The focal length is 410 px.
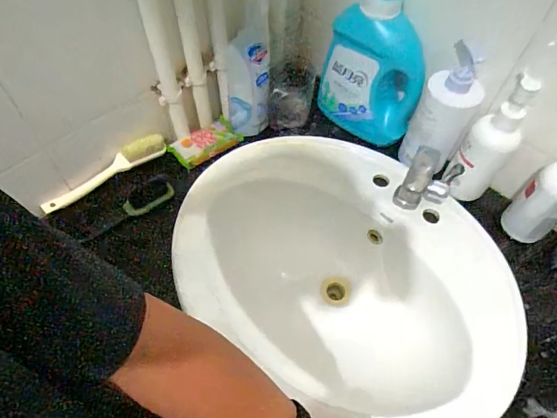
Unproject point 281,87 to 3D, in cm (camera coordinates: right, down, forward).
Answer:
(0.5, -20.4, 70.0)

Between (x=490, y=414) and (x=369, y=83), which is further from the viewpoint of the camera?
(x=369, y=83)

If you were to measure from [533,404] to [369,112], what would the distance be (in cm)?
49.8

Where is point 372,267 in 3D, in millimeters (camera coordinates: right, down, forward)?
(159, 99, 693)

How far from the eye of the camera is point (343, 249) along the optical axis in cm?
69.7

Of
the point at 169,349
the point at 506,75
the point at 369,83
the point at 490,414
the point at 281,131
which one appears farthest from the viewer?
the point at 281,131

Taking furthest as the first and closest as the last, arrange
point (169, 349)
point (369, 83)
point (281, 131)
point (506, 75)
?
1. point (281, 131)
2. point (369, 83)
3. point (506, 75)
4. point (169, 349)

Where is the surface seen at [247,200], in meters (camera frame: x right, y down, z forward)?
(-0.053, -0.014, 0.700)

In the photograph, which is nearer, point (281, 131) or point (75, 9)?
point (75, 9)

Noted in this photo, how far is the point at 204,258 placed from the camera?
647mm

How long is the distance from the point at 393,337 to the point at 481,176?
0.301 metres

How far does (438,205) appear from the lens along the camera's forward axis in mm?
663

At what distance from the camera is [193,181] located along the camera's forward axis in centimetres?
68.1

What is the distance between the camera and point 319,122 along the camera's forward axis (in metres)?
0.761

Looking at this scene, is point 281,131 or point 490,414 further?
point 281,131

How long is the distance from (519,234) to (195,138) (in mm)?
555

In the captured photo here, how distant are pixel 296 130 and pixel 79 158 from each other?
37.0 cm

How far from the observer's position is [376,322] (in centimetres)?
67.4

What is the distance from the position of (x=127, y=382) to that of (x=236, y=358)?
9.1 cm

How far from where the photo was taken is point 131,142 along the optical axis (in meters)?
0.683

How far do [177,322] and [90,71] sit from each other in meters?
0.428

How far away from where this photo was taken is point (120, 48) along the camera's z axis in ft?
1.954

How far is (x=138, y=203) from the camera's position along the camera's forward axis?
670mm
